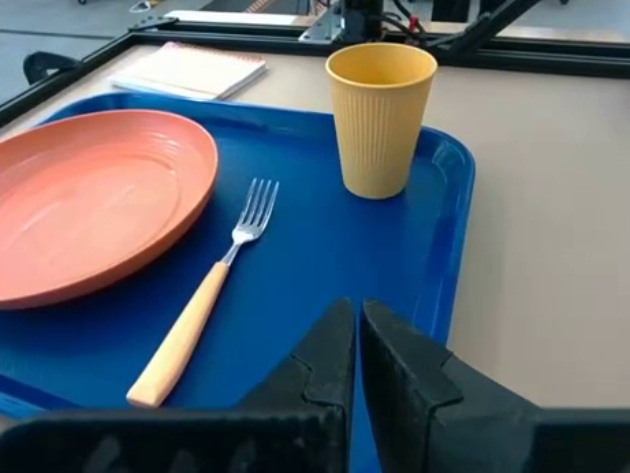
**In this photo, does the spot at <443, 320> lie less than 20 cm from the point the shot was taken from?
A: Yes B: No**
B: No

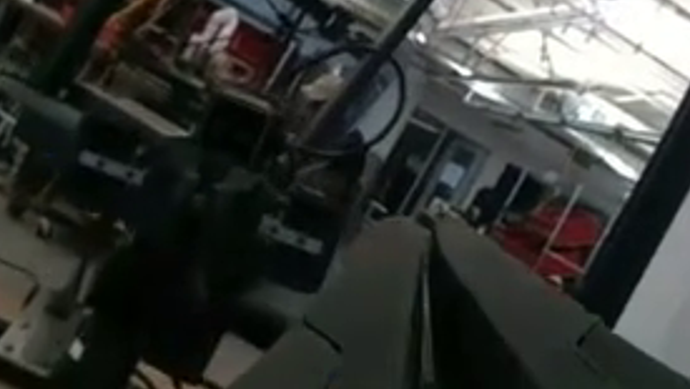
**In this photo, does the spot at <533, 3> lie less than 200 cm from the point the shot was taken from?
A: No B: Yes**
A: No

